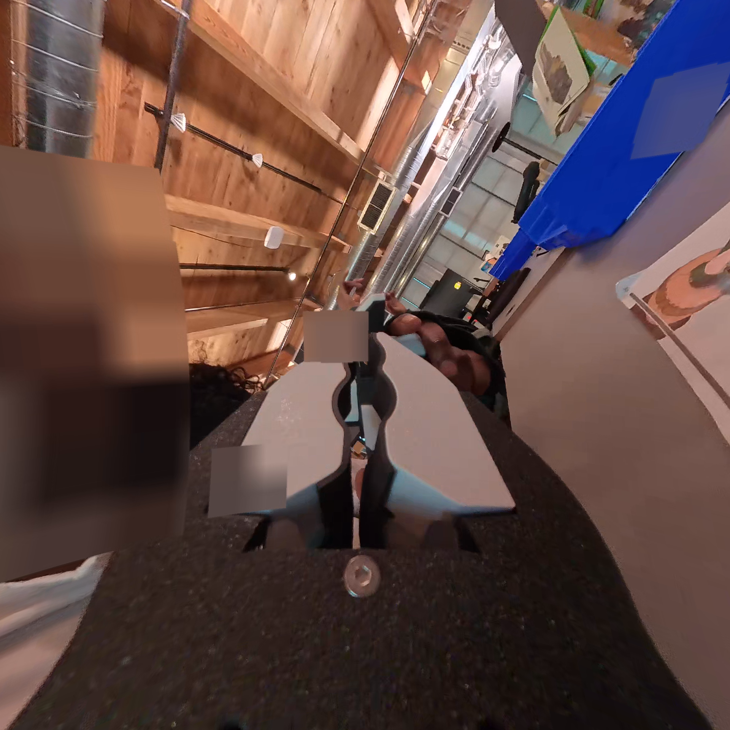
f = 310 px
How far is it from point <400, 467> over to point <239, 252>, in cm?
About 420.1 cm
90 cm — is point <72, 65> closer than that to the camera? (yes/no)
No
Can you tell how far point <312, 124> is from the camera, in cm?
About 308.6 cm
